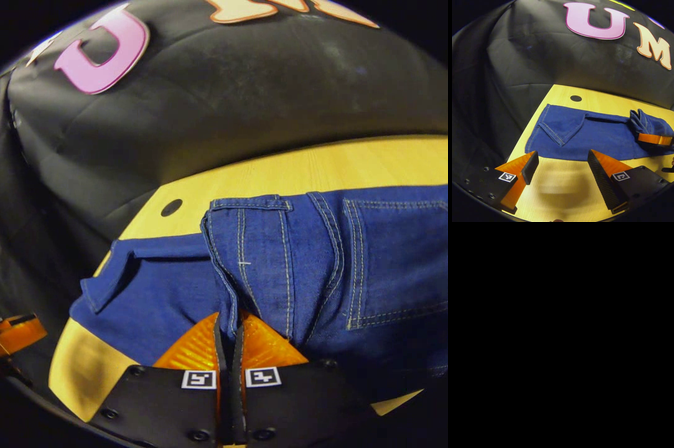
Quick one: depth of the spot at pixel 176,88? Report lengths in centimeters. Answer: 23.6 centimetres
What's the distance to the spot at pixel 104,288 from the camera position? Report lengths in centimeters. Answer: 19.8 centimetres
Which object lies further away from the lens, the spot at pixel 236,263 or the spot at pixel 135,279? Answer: the spot at pixel 135,279
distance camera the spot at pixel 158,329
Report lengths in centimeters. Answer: 14.5 centimetres
